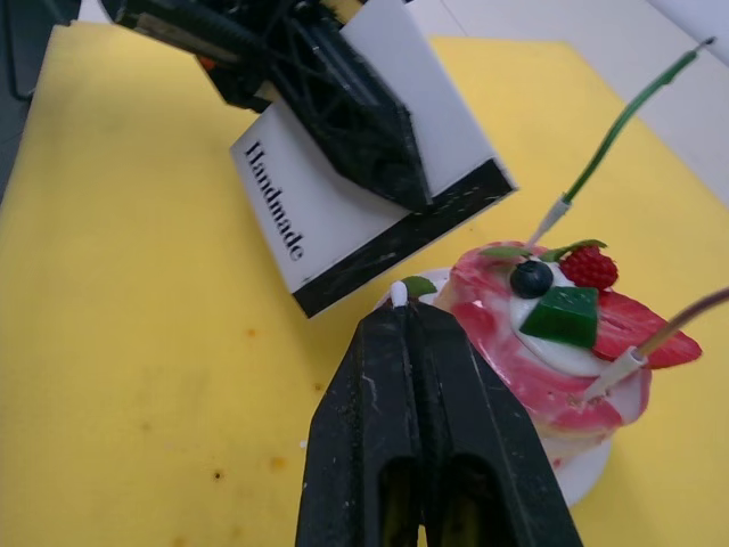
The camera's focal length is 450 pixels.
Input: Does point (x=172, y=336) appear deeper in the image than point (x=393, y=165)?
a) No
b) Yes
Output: b
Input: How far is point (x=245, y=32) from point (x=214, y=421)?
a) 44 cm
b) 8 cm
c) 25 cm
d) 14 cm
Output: d
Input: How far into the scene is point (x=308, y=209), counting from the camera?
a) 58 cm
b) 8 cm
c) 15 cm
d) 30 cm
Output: c
